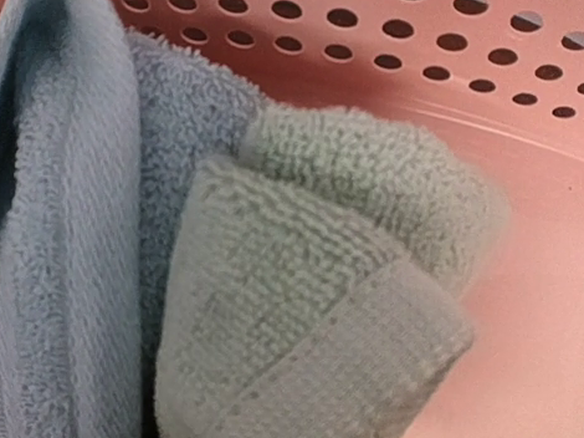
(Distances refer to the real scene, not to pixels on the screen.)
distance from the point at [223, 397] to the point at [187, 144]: 1.8 in
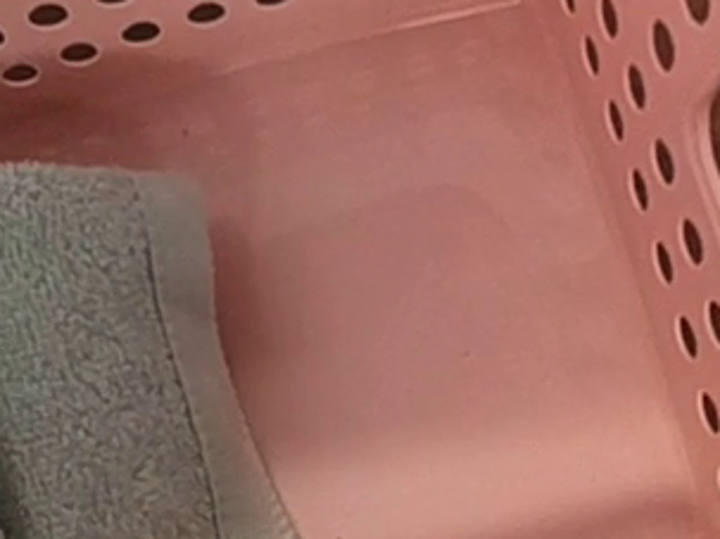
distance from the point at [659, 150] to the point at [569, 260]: 1.4 in
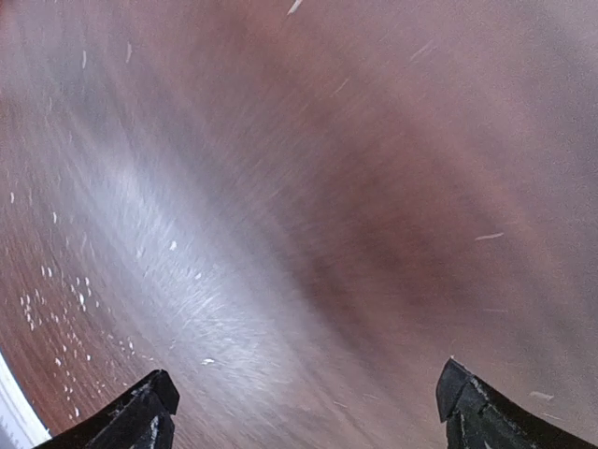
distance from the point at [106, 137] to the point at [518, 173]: 9.3 in
